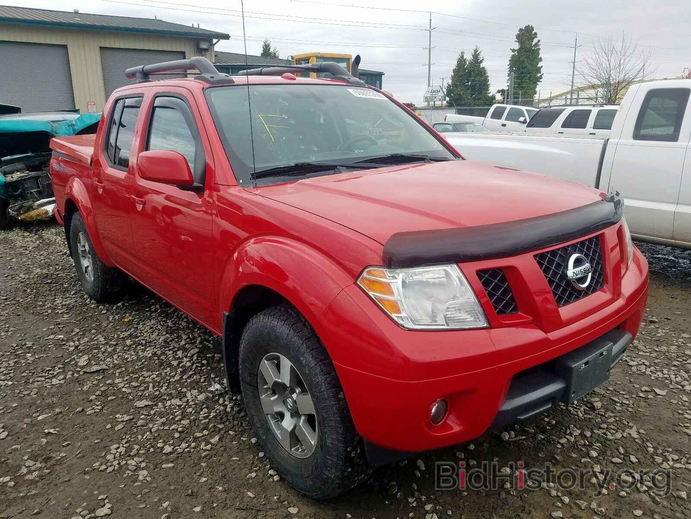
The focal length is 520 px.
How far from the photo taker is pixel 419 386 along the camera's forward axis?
1664 mm

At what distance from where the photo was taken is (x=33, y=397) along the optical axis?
10.4 feet

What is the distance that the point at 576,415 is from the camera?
275 centimetres

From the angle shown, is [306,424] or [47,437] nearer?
[306,424]

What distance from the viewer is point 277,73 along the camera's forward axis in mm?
3703

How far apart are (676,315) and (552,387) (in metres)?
2.84

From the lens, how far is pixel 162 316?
4.36 m

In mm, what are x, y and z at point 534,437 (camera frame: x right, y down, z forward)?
(943, 887, 2588)

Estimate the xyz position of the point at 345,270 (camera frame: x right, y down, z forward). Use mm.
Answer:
(-1, 39, 1826)

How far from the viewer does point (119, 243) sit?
3.74 metres

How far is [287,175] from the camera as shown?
2594 millimetres

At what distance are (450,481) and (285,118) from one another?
2.02 m

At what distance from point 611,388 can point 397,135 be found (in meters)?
1.97

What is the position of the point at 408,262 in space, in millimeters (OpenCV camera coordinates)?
(207, 11, 1710)

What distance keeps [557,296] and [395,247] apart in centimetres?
69

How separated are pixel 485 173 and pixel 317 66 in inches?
67.1

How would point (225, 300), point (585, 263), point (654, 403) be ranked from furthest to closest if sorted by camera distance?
point (654, 403), point (225, 300), point (585, 263)

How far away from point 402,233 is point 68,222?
4144 millimetres

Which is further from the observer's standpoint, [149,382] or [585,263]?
[149,382]

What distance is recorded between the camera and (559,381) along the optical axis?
1.92m

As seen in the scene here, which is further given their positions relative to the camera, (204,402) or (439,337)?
(204,402)

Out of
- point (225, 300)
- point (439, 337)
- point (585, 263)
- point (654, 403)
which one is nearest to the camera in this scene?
point (439, 337)

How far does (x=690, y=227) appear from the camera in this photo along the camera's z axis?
4434 millimetres
